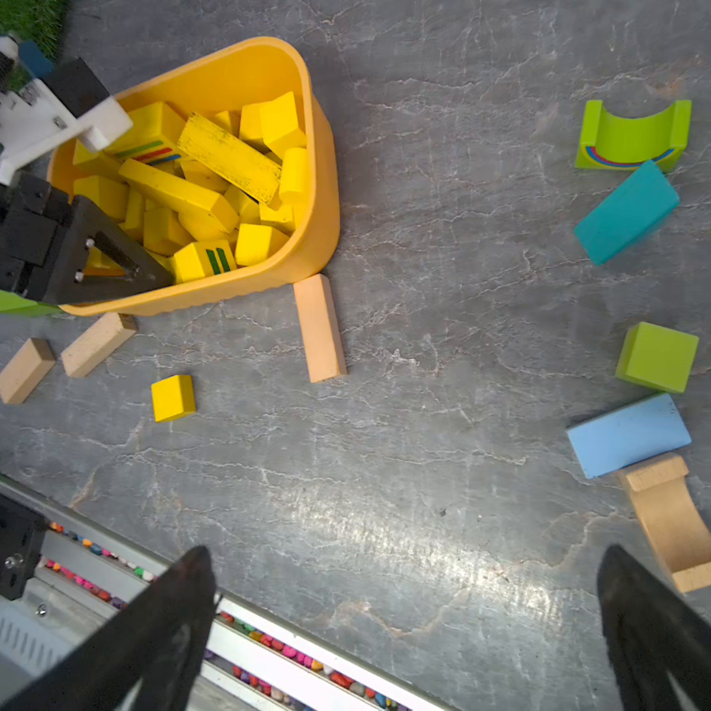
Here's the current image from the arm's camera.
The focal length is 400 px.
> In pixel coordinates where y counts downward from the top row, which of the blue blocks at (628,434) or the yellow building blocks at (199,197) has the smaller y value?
the yellow building blocks
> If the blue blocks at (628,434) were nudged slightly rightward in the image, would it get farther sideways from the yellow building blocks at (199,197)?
yes
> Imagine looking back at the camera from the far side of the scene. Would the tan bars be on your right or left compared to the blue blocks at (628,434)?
right
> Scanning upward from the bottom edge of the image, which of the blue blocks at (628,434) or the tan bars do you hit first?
the blue blocks
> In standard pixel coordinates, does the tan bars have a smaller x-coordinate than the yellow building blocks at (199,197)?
no
